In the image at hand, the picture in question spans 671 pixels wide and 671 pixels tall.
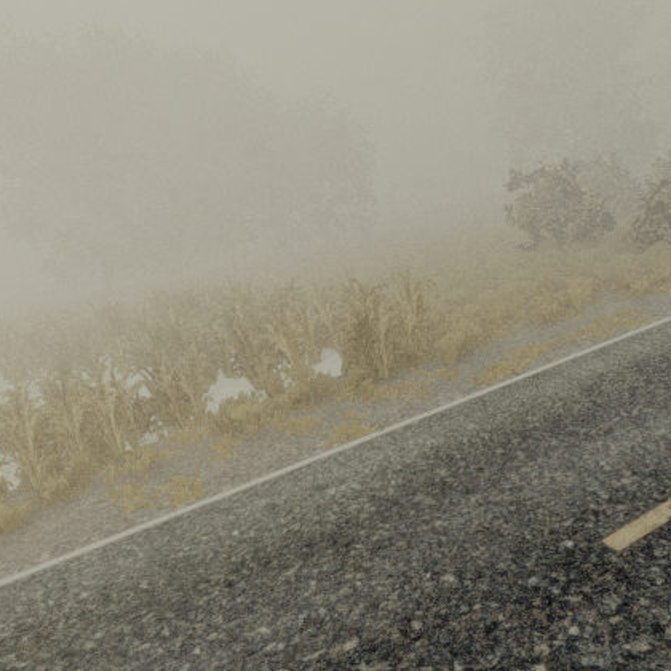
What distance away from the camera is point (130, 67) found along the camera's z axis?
31744 mm

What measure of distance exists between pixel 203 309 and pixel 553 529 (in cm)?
1604

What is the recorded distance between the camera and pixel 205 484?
24.8 feet

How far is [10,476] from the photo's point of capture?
10192 millimetres

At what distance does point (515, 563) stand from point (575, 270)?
503 inches

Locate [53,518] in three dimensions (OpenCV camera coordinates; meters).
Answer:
(-4.05, 2.60, 7.41)

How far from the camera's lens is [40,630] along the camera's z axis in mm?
4931

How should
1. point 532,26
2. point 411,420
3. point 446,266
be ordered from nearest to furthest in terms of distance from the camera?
point 411,420
point 446,266
point 532,26

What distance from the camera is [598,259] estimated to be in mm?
16885

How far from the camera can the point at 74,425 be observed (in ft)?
29.7

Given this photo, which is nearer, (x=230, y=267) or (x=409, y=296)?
(x=409, y=296)

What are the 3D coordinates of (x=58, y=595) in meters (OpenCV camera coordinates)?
(-2.88, 2.67, 5.41)

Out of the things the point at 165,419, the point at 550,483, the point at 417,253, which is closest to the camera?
the point at 550,483

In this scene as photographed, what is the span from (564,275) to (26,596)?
50.6 feet

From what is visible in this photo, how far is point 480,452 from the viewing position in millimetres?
6549

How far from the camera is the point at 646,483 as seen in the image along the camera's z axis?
534 centimetres

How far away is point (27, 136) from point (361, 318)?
93.8 feet

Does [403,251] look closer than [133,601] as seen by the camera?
No

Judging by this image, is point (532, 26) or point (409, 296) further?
point (532, 26)

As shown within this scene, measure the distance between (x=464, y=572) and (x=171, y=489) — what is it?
15.1 ft
